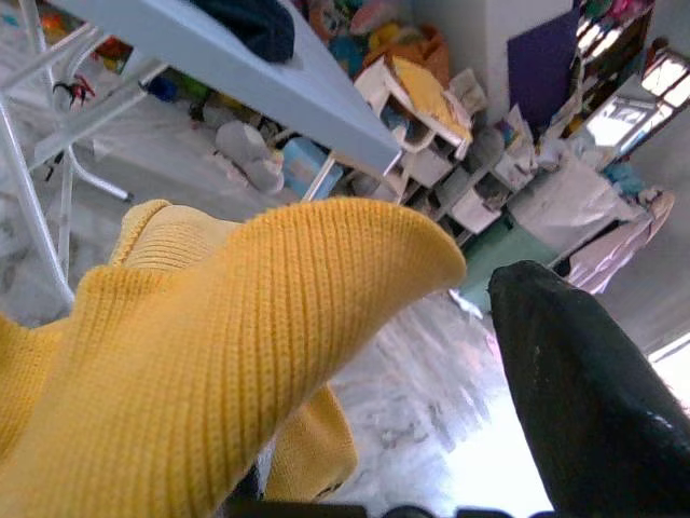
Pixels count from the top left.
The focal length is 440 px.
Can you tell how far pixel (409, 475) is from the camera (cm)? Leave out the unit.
122.9
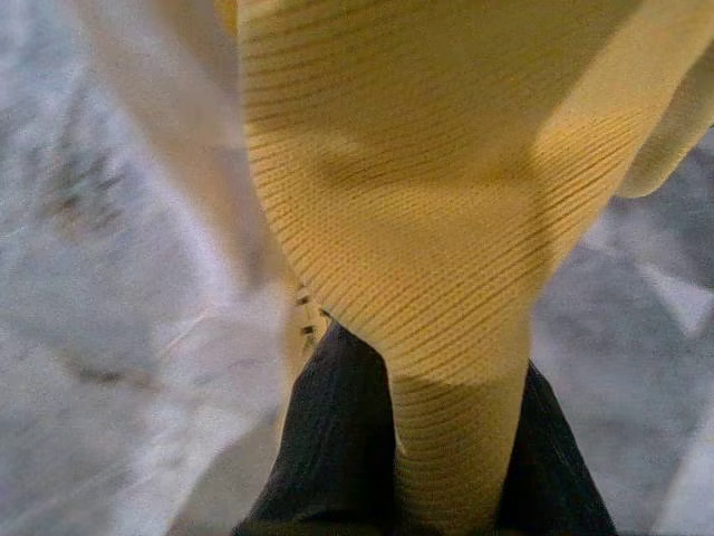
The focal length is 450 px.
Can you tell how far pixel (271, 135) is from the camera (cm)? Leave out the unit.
6.0
